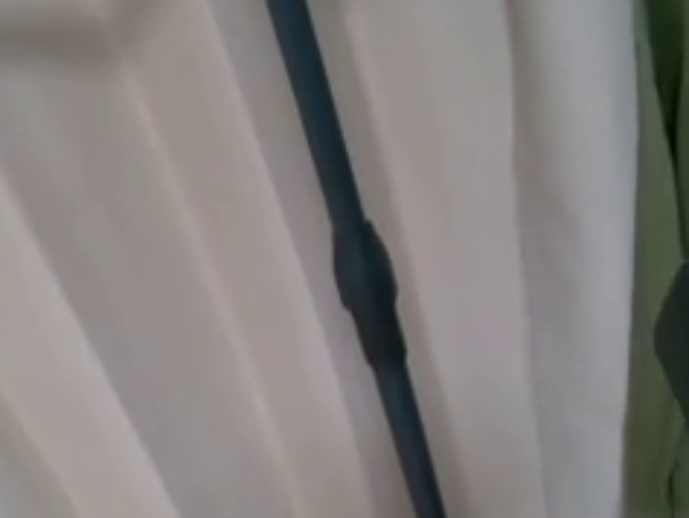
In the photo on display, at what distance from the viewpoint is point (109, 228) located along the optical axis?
0.702m

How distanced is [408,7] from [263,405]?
1.205ft

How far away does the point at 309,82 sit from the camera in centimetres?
49.1

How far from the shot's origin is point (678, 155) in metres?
0.721

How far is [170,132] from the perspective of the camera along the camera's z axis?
70.5cm

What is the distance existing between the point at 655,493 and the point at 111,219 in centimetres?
52.3

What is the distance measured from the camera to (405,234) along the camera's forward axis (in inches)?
31.34

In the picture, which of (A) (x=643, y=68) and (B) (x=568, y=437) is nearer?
(A) (x=643, y=68)

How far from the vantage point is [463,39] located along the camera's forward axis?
70.0 cm

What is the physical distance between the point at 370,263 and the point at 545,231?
0.251 meters

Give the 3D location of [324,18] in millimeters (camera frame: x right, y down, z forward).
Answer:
(-18, -165, 674)

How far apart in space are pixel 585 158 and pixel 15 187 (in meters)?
0.387

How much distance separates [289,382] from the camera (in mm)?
812

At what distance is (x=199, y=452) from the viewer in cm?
82.8

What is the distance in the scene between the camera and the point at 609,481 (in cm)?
87.9

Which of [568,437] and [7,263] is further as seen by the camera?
[568,437]

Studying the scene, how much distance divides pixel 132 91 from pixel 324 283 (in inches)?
7.86

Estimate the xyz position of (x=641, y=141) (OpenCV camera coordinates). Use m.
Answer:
(0.193, -0.078, 0.669)

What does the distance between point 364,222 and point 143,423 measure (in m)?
0.336

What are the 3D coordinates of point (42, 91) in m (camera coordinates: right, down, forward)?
(-0.207, -0.114, 0.637)
